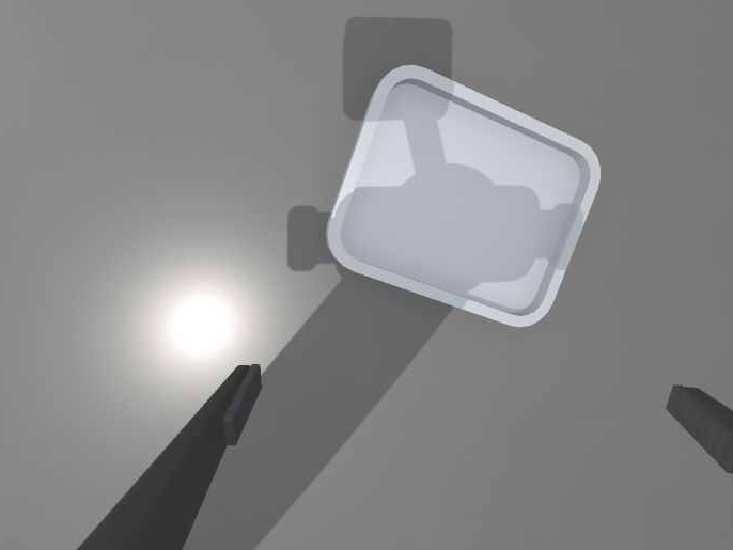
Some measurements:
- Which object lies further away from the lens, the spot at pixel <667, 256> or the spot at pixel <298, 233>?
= spot at pixel <667, 256>
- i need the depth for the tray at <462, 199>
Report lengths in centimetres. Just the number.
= 23.1
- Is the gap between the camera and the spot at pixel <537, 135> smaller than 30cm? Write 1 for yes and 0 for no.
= 1
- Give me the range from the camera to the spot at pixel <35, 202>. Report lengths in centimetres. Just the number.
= 19.8
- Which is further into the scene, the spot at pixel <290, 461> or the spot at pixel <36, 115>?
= spot at pixel <290, 461>
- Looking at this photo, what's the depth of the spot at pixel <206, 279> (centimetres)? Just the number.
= 21.6
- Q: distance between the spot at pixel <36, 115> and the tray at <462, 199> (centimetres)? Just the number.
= 20.4
